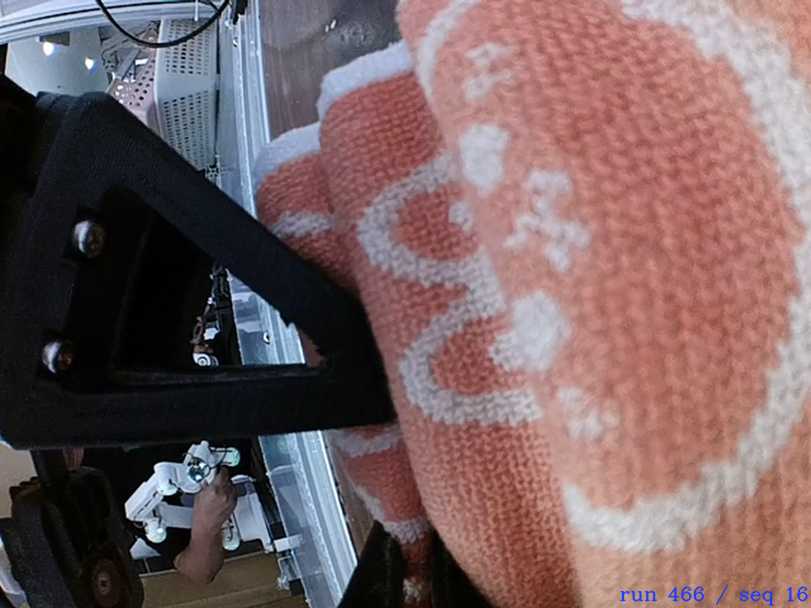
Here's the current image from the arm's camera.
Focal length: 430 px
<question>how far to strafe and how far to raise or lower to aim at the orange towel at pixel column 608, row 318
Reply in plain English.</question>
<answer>To line the gripper up with the orange towel at pixel column 608, row 318, it should move 1.9 centimetres to the right and 6.9 centimetres up.</answer>
